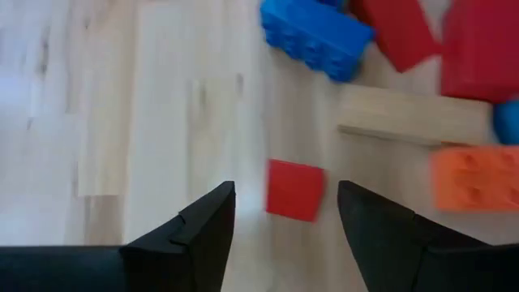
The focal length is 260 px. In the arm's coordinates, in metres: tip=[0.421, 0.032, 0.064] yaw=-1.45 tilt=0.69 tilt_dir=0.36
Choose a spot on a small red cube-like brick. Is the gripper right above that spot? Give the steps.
Small red cube-like brick: pixel (296, 179)
Going straight down, the gripper lands at: (295, 204)
Error right in the picture ≈ 0.002 m
Error up in the picture ≈ 0.013 m
Picture right, in the arm's axes = (cos(yaw), sin(yaw)) = (cos(-1.45), sin(-1.45)) = (0.121, -0.993)
Picture up, in the arm's axes = (-sin(yaw), cos(yaw)) = (0.993, 0.121)
Move = error right · picture right + error up · picture up = 0.002 · (0.121, -0.993) + 0.013 · (0.993, 0.121) = (0.013, 0.000) m
Target = tip + move = (0.421, 0.032) + (0.013, 0.000) = (0.434, 0.032) m
Length of the move = √(0.013² + 0.000²) = 0.013 m
Lined up (within 0.02 m)? 0.013 < 0.02, so yes
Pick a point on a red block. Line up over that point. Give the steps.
Red block: pixel (406, 43)
Going straight down, the gripper lands at: (295, 204)
Error right in the picture ≈ 0.073 m
Error up in the picture ≈ 0.095 m
Picture right, in the arm's axes = (cos(yaw), sin(yaw)) = (cos(-1.45), sin(-1.45)) = (0.121, -0.993)
Picture up, in the arm's axes = (-sin(yaw), cos(yaw)) = (0.993, 0.121)
Move = error right · picture right + error up · picture up = 0.073 · (0.121, -0.993) + 0.095 · (0.993, 0.121) = (0.103, -0.061) m
Target = tip + move = (0.421, 0.032) + (0.103, -0.061) = (0.524, -0.029) m
Length of the move = √(0.103² + (-0.061)²) = 0.120 m
Lined up before the move (within 0.02 m)? 0.120 ≥ 0.02, so no
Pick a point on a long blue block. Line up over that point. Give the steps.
Long blue block: pixel (318, 35)
Going straight down, the gripper lands at: (295, 204)
Error right in the picture ≈ 0.019 m
Error up in the picture ≈ 0.088 m
Picture right, in the arm's axes = (cos(yaw), sin(yaw)) = (cos(-1.45), sin(-1.45)) = (0.121, -0.993)
Picture up, in the arm's axes = (-sin(yaw), cos(yaw)) = (0.993, 0.121)
Move = error right · picture right + error up · picture up = 0.019 · (0.121, -0.993) + 0.088 · (0.993, 0.121) = (0.090, -0.008) m
Target = tip + move = (0.421, 0.032) + (0.090, -0.008) = (0.511, 0.024) m
Length of the move = √(0.090² + (-0.008)²) = 0.090 m
Lined up before the move (within 0.02 m)? 0.090 ≥ 0.02, so no
